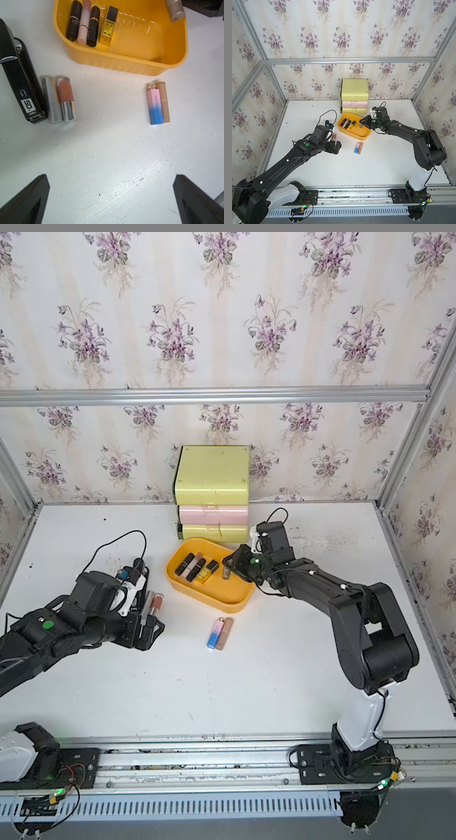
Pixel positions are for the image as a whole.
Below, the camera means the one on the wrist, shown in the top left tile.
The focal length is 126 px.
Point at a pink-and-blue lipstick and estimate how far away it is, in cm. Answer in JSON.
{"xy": [155, 106], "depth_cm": 25.8}
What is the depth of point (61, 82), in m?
0.223
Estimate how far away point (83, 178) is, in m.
0.220
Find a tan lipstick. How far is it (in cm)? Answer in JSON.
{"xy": [165, 102], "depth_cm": 26.5}
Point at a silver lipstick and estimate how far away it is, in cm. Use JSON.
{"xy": [52, 100], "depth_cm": 21.2}
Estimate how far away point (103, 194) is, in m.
0.223
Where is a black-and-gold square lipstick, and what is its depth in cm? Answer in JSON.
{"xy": [108, 26], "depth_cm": 25.6}
